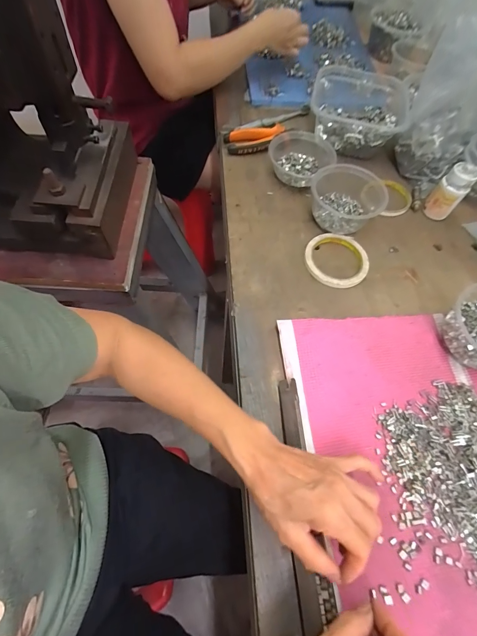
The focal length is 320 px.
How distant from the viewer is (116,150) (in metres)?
0.503

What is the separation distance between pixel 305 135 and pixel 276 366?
443 mm

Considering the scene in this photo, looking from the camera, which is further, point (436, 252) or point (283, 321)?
point (436, 252)

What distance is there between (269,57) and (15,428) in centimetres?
88.1

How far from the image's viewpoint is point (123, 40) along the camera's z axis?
0.518 m

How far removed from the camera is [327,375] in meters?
0.402

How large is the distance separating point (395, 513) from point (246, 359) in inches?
9.11

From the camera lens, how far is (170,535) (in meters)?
0.494

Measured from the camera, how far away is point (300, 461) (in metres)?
0.296

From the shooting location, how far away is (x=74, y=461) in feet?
1.355

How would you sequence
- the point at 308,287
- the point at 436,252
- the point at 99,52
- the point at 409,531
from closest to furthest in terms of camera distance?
1. the point at 409,531
2. the point at 308,287
3. the point at 436,252
4. the point at 99,52

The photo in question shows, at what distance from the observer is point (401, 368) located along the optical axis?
1.351ft

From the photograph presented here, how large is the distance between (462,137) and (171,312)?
101.1 centimetres

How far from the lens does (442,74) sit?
18.64 inches

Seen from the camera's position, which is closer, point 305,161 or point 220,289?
point 305,161

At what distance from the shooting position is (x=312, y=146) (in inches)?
23.36

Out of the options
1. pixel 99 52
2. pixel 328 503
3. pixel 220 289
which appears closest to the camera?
pixel 328 503

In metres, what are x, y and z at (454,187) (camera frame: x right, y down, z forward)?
(0.339, -0.205, 0.499)

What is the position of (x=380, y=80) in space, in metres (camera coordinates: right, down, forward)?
(0.289, -0.483, 0.647)

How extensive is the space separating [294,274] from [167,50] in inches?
19.40

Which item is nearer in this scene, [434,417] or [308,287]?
[434,417]

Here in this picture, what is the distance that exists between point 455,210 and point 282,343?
1.361ft

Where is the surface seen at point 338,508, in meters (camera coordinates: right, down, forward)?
(0.083, 0.157, 0.259)
